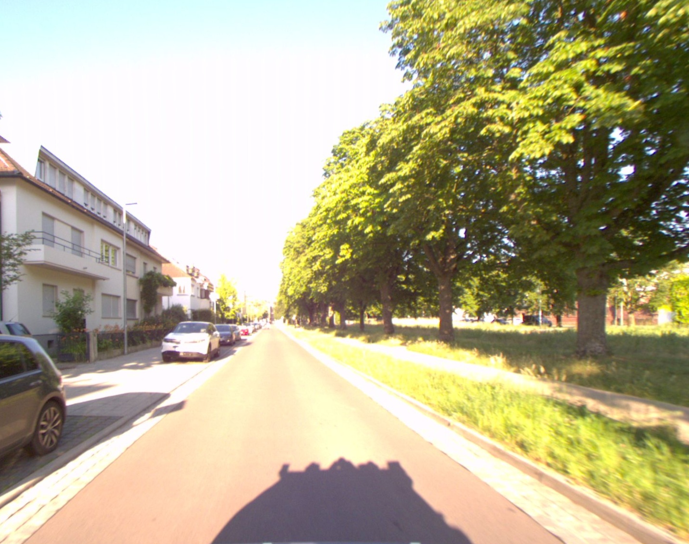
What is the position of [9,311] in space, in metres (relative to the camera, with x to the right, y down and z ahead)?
(-13.30, 1.45, 15.19)

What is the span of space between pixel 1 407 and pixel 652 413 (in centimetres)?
928

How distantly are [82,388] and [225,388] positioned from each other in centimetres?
365

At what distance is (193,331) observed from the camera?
62.4 feet

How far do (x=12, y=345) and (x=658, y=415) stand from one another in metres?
15.4

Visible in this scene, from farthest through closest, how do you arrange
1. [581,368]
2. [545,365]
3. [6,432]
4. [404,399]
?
[545,365], [581,368], [404,399], [6,432]

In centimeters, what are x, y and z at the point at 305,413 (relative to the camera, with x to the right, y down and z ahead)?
(-78, 265, 792)

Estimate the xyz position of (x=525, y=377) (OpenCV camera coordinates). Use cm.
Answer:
(435, 269, 1162)

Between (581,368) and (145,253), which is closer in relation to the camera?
(581,368)

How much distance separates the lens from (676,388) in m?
9.14

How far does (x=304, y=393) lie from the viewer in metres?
10.4

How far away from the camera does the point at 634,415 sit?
304 inches

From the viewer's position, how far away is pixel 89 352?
1490cm

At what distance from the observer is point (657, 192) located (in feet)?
41.9

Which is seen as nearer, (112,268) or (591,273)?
(591,273)

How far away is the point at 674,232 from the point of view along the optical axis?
14.6 m

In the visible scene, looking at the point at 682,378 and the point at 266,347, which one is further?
the point at 266,347

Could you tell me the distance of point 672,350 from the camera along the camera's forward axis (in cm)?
1815

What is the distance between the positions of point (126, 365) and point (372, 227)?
1111 cm

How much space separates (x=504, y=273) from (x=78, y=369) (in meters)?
20.8

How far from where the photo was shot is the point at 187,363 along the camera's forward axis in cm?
1661

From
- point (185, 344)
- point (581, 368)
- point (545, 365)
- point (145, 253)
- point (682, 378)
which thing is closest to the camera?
point (682, 378)

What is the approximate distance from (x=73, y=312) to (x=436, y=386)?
13.9m
